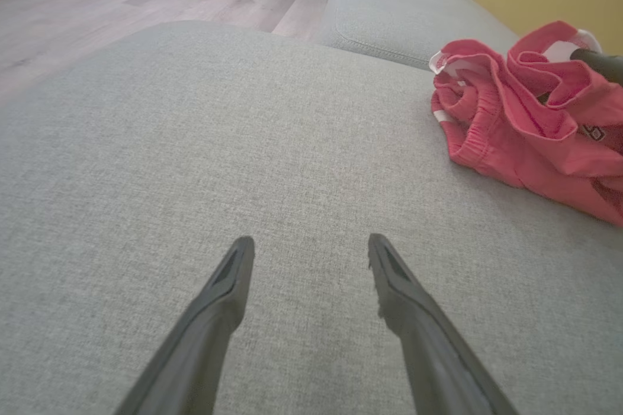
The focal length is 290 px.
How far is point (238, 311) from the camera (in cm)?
8.4
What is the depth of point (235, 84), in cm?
25.1
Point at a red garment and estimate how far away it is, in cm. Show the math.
Position in the image: (609, 166)
Opposite edges: (530, 190), (579, 61)
Apparent size = √((579 − 530)² + (190 − 61)²) = 138 px
Physical size ≈ 8.5 cm
Distance = focal length × physical size ÷ apparent size = 290 × 8.5 ÷ 138 = 17.9 cm
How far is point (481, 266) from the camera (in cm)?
16.8
